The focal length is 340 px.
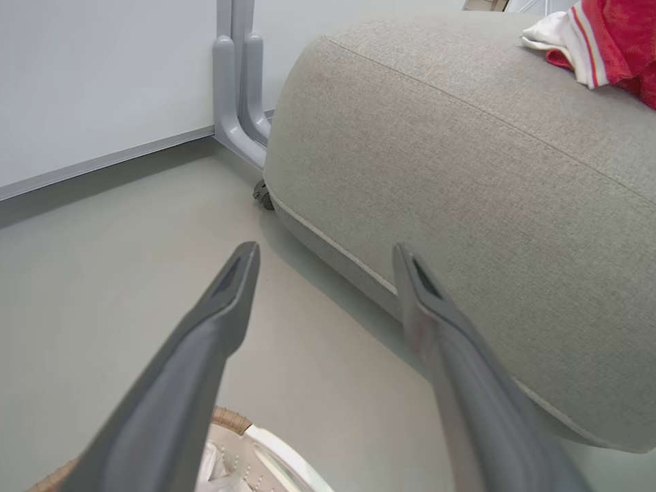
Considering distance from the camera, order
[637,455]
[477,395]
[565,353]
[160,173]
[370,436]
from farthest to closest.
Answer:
[160,173] > [637,455] > [370,436] > [565,353] > [477,395]

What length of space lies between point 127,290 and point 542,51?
0.58 meters

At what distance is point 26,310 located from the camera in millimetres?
391

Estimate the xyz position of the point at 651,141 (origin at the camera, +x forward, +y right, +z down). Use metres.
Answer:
(0.271, 0.270, -0.087)

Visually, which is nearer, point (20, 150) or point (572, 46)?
point (572, 46)

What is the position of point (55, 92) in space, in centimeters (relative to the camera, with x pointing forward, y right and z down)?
(39.5, -34.8, -19.7)

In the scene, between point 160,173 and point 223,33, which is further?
point 160,173

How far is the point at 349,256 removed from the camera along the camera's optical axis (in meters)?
0.42

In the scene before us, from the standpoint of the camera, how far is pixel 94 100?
43.7cm

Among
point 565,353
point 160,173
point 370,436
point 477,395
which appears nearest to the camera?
point 477,395

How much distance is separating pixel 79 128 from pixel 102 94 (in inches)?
2.26

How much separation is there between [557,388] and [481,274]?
138 millimetres

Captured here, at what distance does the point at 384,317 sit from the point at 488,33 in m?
0.39

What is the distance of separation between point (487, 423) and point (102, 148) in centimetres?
59.5

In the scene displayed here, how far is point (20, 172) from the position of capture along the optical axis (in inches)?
16.42

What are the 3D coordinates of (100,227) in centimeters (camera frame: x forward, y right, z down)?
(50.1, -35.5, -2.9)

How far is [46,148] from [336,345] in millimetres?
481

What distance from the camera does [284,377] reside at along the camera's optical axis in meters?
0.42

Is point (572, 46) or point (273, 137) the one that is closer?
point (572, 46)

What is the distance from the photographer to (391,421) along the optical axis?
41.5cm

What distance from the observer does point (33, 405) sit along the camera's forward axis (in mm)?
330

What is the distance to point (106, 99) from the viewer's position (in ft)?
1.48

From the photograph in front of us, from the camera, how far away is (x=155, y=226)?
20.75 inches
